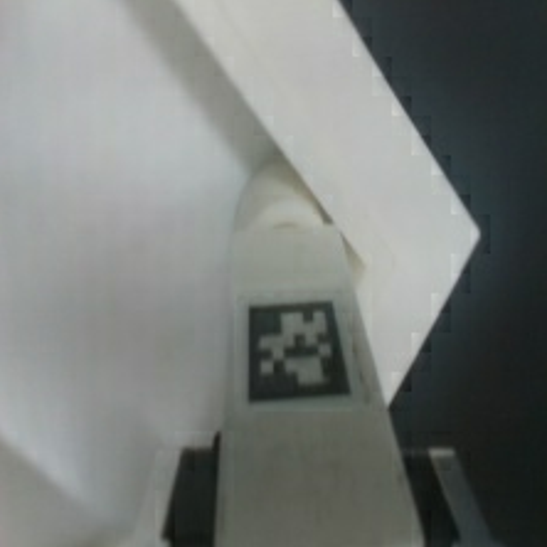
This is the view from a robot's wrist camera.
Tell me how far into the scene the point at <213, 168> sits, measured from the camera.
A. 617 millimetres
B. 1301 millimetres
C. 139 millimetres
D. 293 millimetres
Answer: C
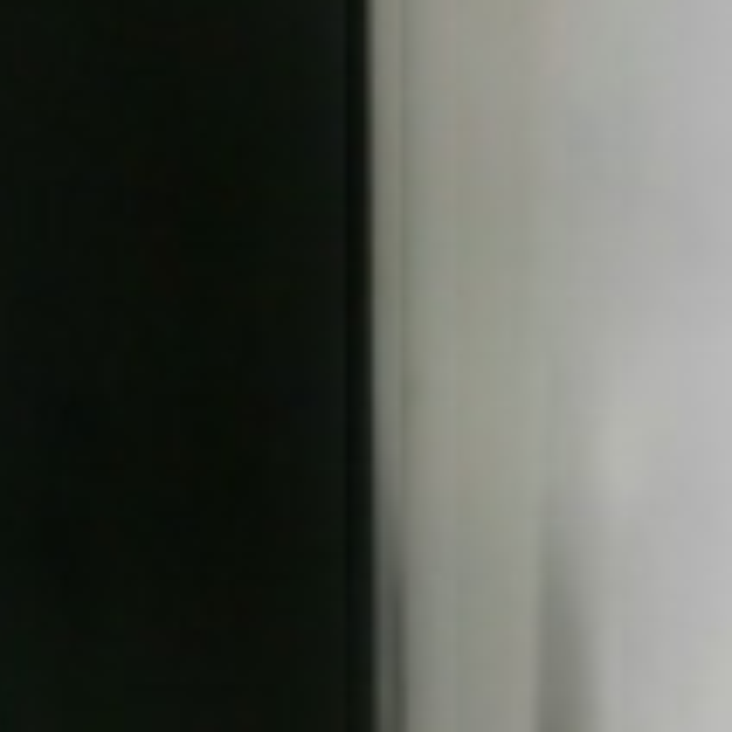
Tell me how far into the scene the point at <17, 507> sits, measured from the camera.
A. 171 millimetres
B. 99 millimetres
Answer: B
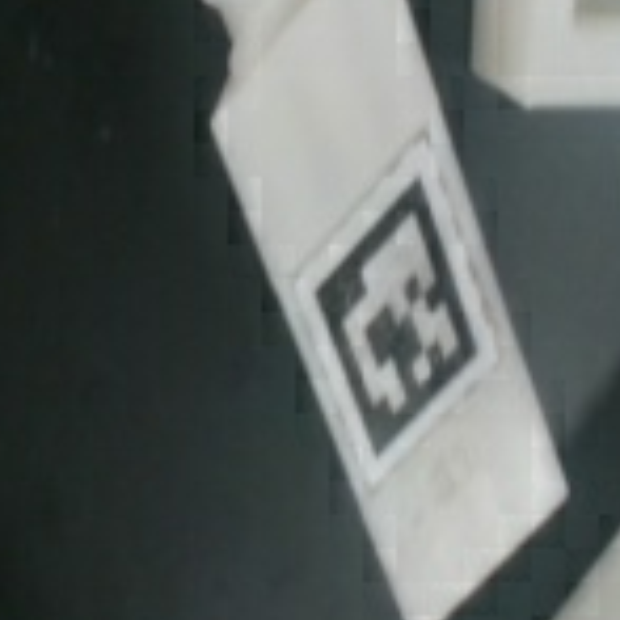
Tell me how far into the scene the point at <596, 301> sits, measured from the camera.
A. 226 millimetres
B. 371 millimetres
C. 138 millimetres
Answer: C
